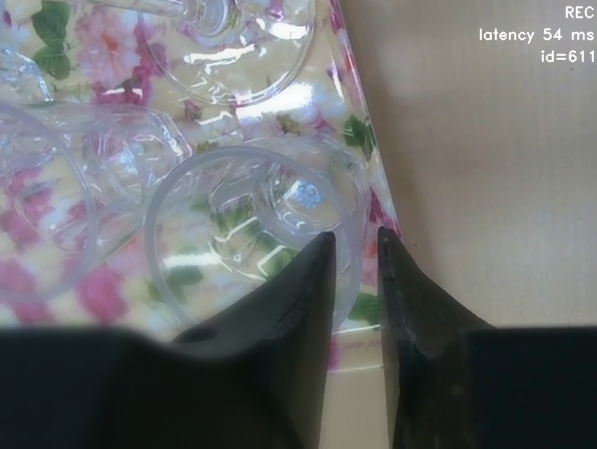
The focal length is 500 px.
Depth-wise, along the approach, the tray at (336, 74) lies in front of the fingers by 73 mm.
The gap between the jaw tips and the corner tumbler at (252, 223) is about 81 mm.
